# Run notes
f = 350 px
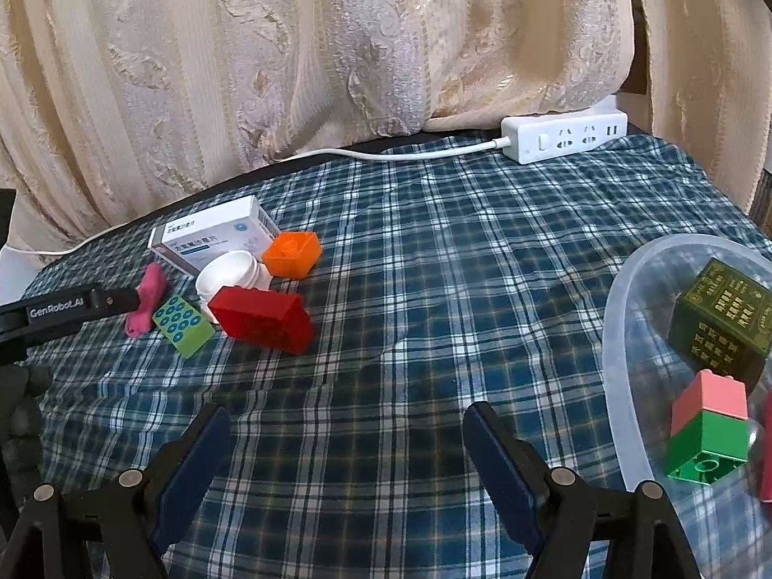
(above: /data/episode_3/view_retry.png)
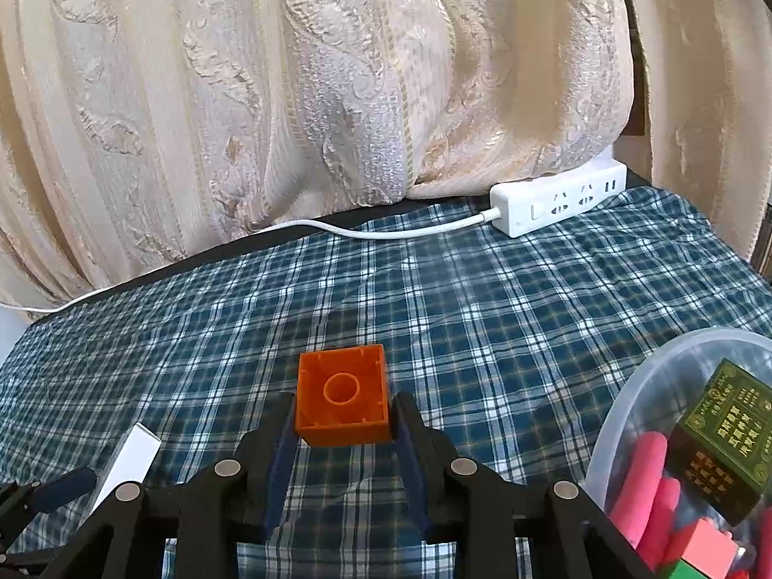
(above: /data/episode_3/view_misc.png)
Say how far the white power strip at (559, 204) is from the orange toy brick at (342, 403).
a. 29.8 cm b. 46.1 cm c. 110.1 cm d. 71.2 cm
a.
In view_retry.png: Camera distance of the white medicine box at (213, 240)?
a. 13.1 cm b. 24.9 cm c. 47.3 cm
b.
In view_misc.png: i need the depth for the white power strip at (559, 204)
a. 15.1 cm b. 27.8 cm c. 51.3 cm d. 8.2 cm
b.
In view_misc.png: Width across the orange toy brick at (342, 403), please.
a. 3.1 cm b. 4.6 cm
a.
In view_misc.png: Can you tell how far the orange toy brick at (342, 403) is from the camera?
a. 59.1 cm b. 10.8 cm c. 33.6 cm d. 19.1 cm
b.
